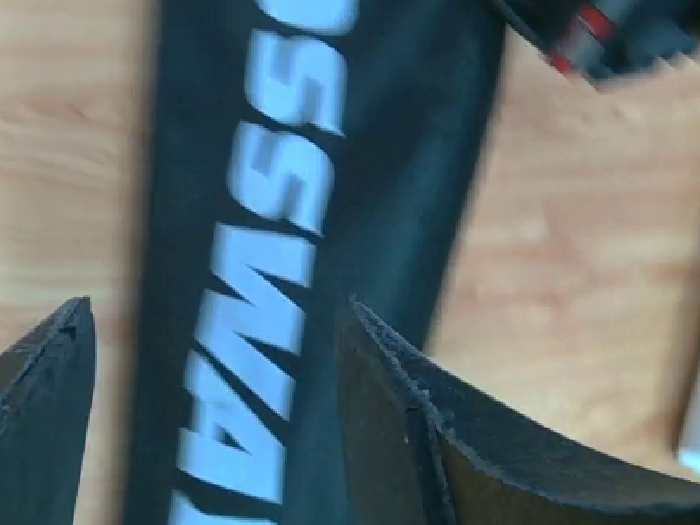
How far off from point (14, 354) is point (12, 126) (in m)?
0.267

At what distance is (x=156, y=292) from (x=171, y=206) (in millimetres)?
42

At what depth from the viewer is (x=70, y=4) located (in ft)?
1.162

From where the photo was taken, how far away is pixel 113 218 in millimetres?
354

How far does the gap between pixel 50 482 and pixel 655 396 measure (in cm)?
48.4

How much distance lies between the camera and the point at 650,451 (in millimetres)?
513

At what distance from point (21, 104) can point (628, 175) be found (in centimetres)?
39.6

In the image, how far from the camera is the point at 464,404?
99mm

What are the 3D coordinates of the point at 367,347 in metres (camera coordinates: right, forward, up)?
(0.002, 0.121, -0.013)

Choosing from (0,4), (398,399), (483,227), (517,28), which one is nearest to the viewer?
(398,399)

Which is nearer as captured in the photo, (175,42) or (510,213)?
(175,42)

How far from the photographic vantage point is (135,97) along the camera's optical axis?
1.202 feet

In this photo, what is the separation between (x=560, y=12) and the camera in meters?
0.234

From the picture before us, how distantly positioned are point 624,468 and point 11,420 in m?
0.066

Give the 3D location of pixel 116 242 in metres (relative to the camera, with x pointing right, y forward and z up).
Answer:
(-0.115, 0.353, 0.009)

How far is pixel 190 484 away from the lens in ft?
1.106

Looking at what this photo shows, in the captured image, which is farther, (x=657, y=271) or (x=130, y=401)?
(x=657, y=271)

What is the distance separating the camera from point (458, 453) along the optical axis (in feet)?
0.271

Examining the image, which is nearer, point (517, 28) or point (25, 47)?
point (517, 28)

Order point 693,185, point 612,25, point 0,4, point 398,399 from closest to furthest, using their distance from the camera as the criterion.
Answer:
point 398,399 < point 612,25 < point 0,4 < point 693,185

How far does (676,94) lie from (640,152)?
6.4cm

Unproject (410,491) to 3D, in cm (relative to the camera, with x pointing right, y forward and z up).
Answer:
(0.7, 9.5, -2.8)

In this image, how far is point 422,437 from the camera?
0.300 feet
